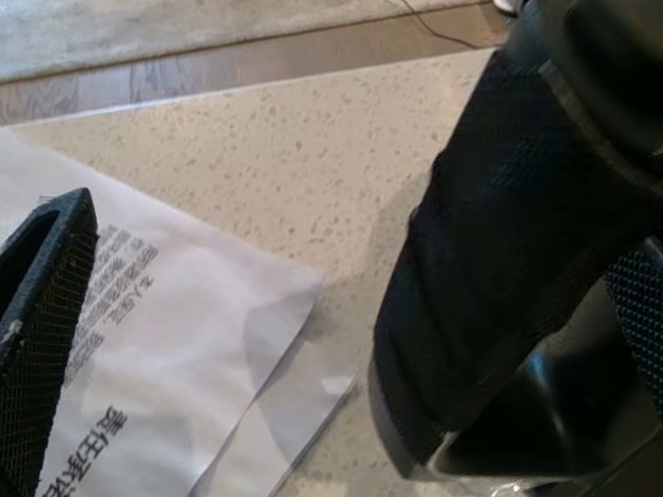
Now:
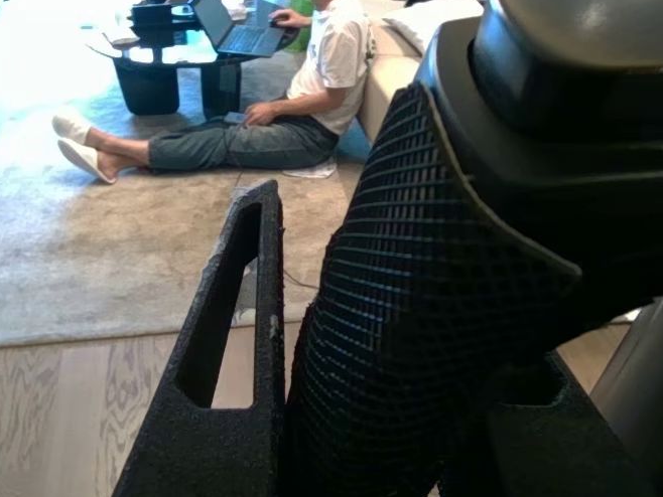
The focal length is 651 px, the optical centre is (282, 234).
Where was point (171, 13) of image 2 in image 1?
out of view
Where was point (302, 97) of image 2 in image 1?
out of view
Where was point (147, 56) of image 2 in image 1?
out of view
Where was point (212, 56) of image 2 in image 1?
out of view
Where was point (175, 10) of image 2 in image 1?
out of view
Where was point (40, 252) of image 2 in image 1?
out of view
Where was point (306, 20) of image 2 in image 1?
out of view
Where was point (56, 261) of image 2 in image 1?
out of view
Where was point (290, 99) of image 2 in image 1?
out of view
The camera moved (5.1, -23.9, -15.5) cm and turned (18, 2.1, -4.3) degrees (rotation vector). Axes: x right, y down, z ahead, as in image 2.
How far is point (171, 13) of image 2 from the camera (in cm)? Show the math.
Match in image 1: out of view, so can't triangulate
Estimated depth ≈ 254.3 cm
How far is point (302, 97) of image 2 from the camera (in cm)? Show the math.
Match in image 1: out of view, so can't triangulate
Estimated depth ≈ 236.6 cm
